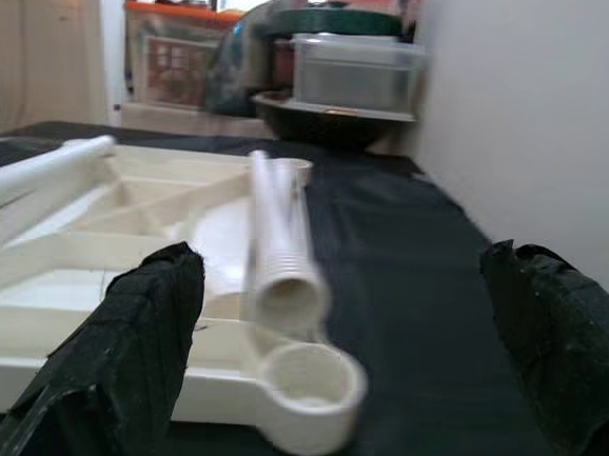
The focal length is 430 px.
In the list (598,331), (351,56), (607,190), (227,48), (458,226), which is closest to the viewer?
(598,331)

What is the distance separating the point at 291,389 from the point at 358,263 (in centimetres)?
22.8

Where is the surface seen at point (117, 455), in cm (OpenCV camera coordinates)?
(-2.8, 3.4, 6.5)

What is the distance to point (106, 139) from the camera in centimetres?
61.9

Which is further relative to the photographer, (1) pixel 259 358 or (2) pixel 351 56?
(2) pixel 351 56

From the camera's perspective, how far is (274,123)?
99.7cm

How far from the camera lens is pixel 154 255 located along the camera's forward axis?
0.098 metres

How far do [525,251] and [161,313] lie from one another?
0.075 m

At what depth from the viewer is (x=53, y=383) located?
0.061 meters

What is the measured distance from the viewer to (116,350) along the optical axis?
0.066m

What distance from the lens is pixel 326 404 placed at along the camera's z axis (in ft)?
0.775

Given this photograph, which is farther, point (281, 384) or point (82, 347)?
point (281, 384)

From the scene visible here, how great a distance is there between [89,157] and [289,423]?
0.479 m

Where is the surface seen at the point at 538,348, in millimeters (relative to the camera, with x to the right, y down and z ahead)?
(43, 22, 79)

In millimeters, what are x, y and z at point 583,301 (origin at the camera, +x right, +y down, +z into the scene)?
(47, 12, 72)

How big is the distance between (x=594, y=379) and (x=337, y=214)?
51.6 cm

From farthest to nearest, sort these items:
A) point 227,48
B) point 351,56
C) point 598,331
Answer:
point 227,48 → point 351,56 → point 598,331

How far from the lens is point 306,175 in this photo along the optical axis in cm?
67.1

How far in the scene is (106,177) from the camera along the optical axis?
0.569 metres

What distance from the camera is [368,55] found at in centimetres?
86.8

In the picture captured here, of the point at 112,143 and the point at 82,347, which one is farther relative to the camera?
the point at 112,143

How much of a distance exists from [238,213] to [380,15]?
0.619m

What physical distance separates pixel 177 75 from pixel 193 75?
0.048m
